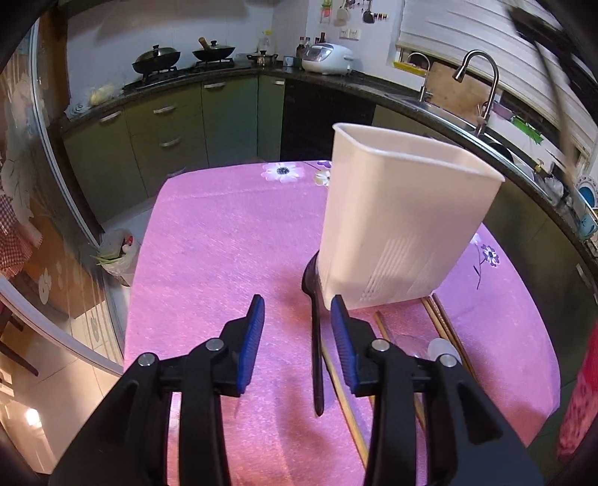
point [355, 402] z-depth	6.3 inches.
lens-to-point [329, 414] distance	6.0 inches.
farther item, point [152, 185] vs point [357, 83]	Point [152, 185].
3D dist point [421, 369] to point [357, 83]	50.9 inches.
